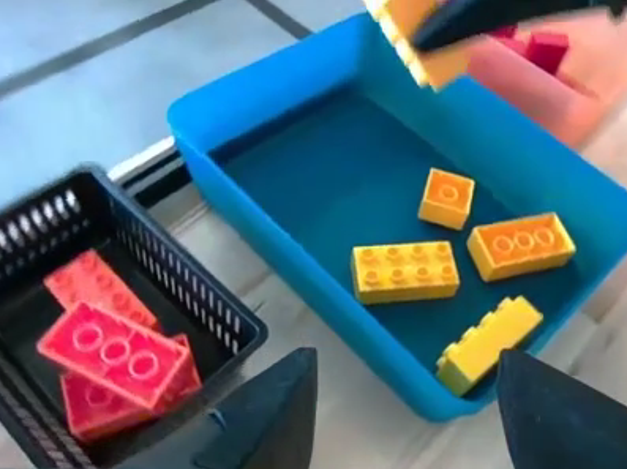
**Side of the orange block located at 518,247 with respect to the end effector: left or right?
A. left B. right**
B. right

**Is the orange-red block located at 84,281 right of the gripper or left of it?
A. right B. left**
B. left

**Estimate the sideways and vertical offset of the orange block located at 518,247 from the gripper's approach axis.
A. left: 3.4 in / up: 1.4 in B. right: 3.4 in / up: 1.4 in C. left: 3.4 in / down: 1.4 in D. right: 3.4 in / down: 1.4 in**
D. right: 3.4 in / down: 1.4 in

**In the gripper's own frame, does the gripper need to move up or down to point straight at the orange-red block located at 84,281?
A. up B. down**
B. down

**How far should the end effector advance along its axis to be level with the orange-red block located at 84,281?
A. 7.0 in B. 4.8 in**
A. 7.0 in

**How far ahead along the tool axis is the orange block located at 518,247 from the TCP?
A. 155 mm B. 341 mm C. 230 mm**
C. 230 mm

